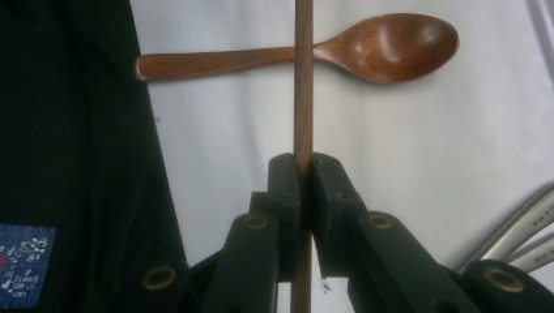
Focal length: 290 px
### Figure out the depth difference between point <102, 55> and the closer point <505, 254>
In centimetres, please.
5.6 centimetres, approximately.

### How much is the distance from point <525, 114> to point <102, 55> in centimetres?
29.4 centimetres or so.

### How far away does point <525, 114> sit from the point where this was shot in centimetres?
It's about 17.3 centimetres away.

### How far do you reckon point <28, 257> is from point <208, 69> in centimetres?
Close to 15.7 centimetres.

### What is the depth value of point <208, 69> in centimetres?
It's about 16.3 centimetres away.

